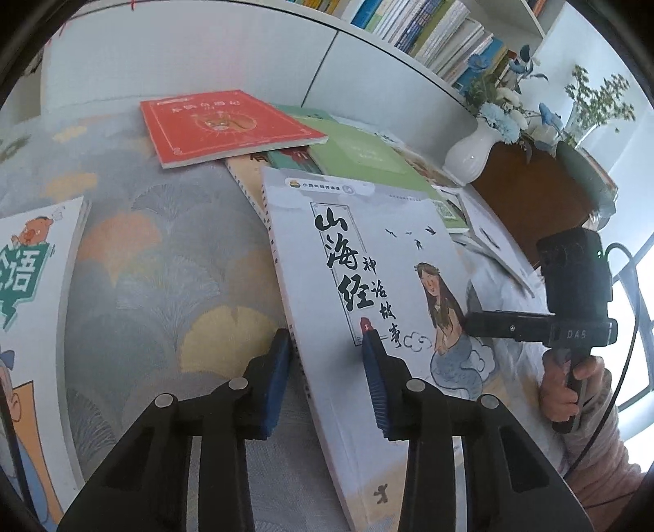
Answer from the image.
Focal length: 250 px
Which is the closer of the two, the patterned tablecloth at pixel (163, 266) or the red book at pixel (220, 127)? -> Of the patterned tablecloth at pixel (163, 266) and the red book at pixel (220, 127), the shallower in depth is the patterned tablecloth.
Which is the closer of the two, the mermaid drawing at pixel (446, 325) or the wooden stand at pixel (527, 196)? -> Of the mermaid drawing at pixel (446, 325) and the wooden stand at pixel (527, 196), the shallower in depth is the mermaid drawing.
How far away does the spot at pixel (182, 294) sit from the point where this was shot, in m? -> In camera coordinates, the spot at pixel (182, 294) has a depth of 0.112 m.
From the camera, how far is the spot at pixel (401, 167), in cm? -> From the viewpoint of this photo, the spot at pixel (401, 167) is 29.3 cm away.
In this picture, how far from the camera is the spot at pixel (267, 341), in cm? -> In this image, the depth of the spot at pixel (267, 341) is roughly 11.8 cm.
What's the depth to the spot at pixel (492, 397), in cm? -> The camera sees the spot at pixel (492, 397) at a depth of 6.5 cm.
